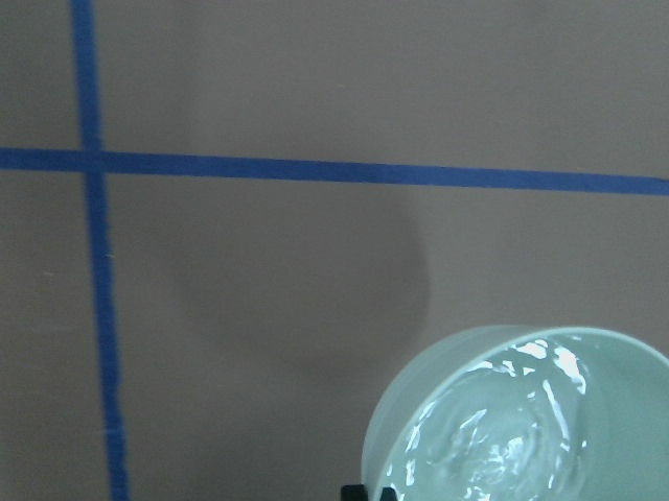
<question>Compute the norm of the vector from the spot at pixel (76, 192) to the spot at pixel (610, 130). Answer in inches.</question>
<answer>11.1in</answer>
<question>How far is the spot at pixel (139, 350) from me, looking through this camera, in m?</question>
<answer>0.251m</answer>
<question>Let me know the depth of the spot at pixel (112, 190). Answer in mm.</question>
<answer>238mm</answer>
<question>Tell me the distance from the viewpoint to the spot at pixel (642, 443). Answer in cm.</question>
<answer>19.0cm</answer>
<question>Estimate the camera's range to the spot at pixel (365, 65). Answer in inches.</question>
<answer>9.6in</answer>
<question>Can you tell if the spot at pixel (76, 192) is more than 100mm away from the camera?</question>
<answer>Yes</answer>
